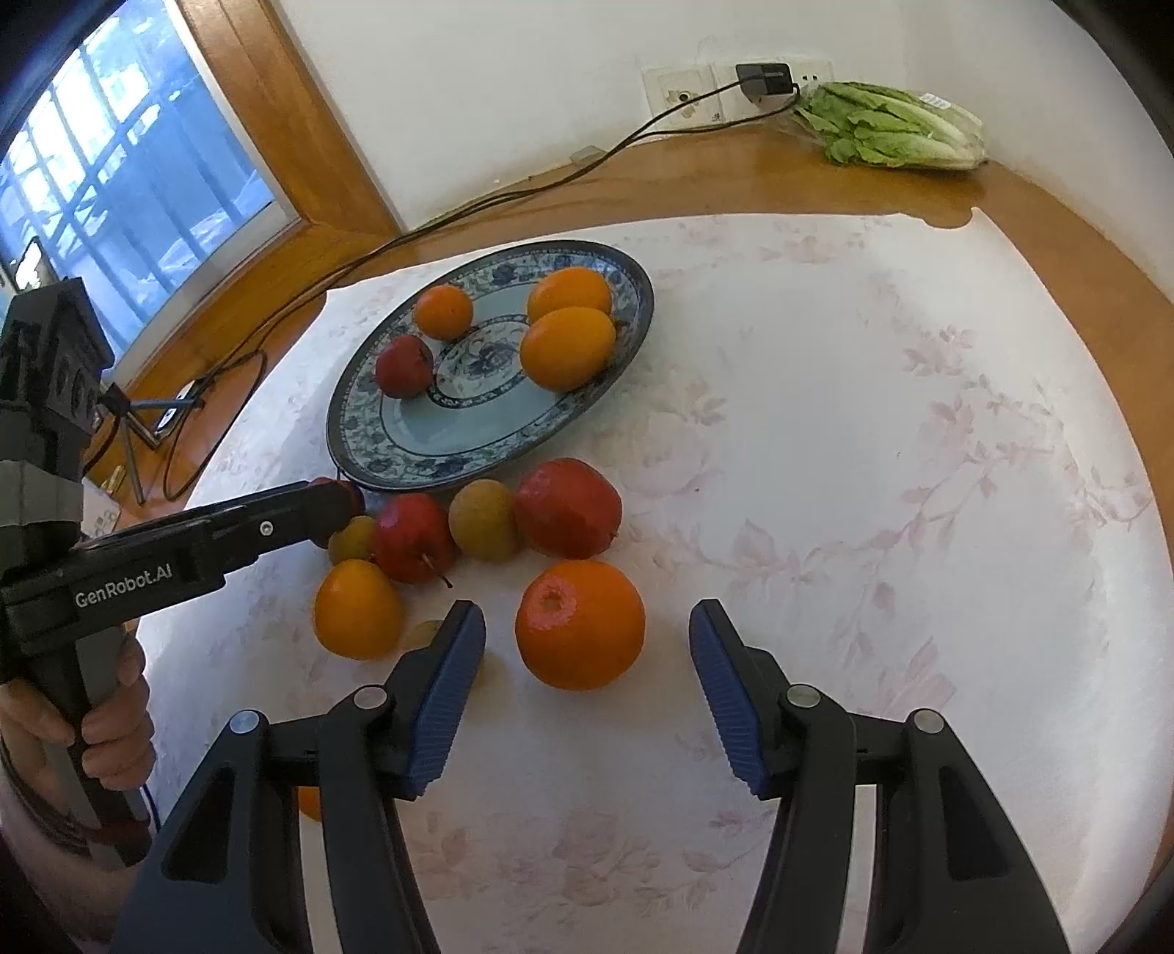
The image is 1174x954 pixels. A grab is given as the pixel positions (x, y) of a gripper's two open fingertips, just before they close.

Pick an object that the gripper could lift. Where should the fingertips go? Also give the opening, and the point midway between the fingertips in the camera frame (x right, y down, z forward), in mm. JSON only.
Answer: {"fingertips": [[522, 710], [655, 558]], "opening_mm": 60, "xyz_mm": [1, 41, 126]}

